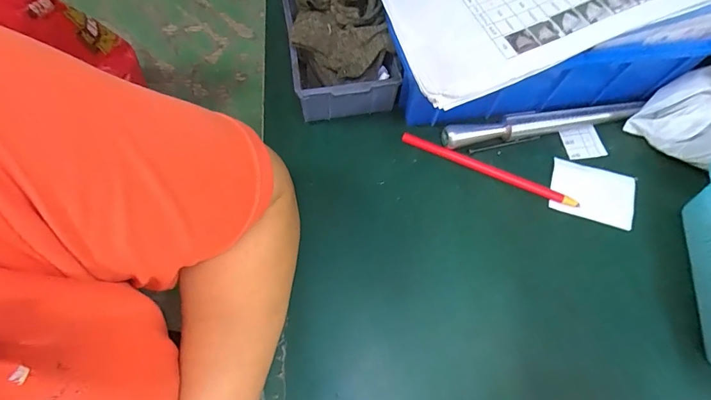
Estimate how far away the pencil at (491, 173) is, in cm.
36.0
